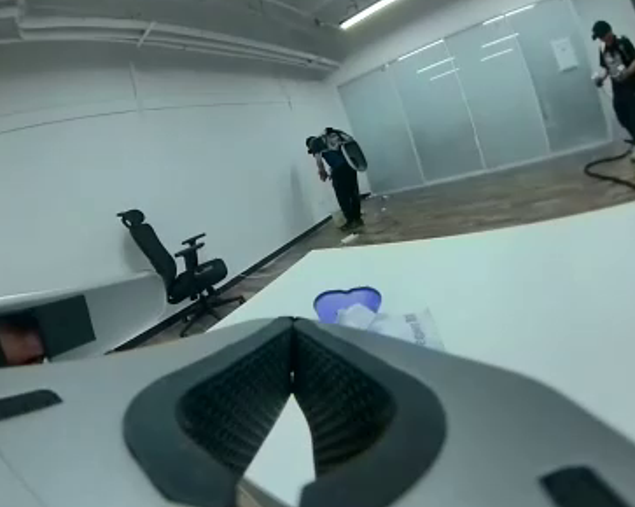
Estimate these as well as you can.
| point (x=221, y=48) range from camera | 2.25 meters. |
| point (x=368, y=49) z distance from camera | 3.68 meters. |
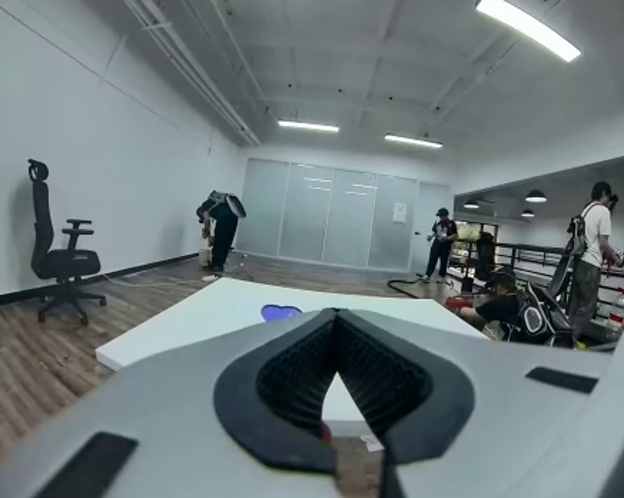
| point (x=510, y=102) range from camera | 2.42 meters. |
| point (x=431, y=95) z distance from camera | 2.98 meters. |
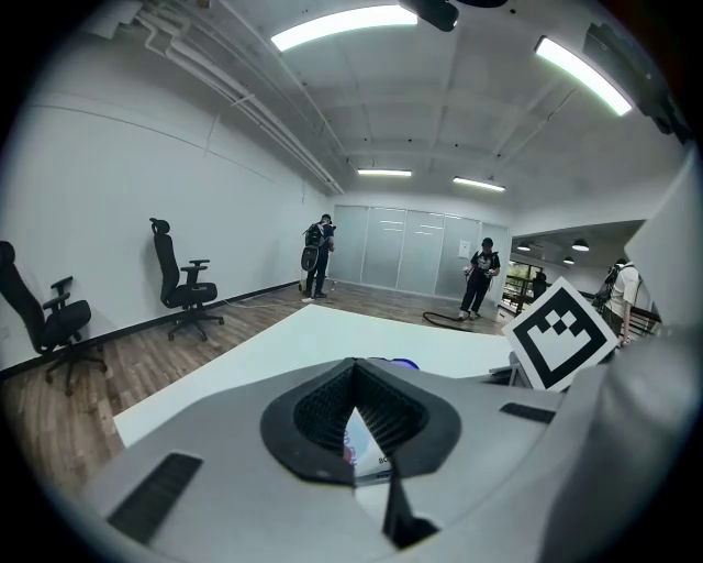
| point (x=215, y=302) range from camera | 1.90 meters. |
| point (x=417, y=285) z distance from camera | 4.29 meters. |
